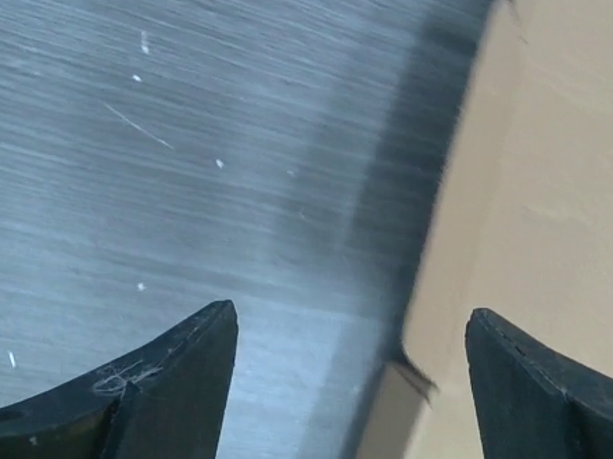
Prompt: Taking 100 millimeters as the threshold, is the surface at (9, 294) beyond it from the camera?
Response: yes

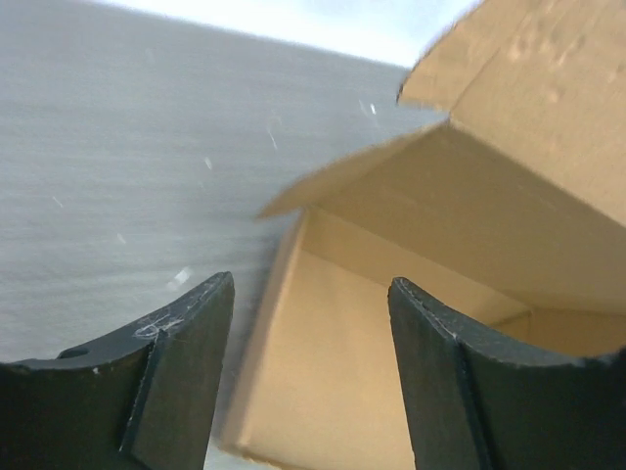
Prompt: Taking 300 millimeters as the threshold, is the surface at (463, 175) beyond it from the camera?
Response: no

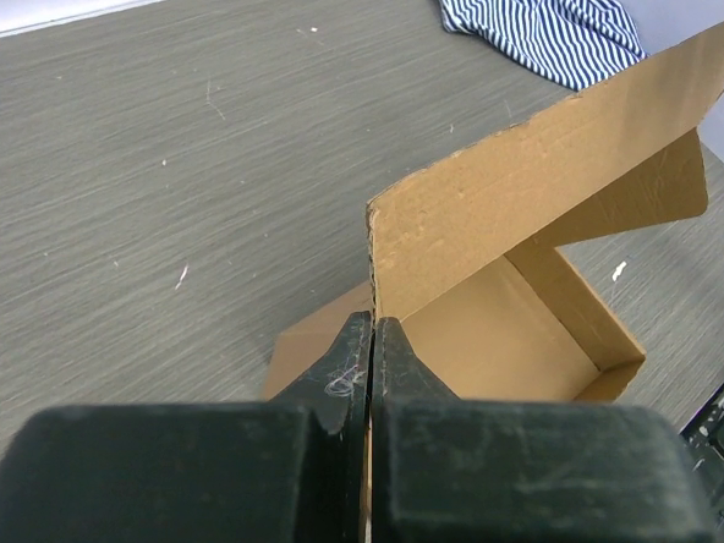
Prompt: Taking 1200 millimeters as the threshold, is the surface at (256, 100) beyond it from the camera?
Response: no

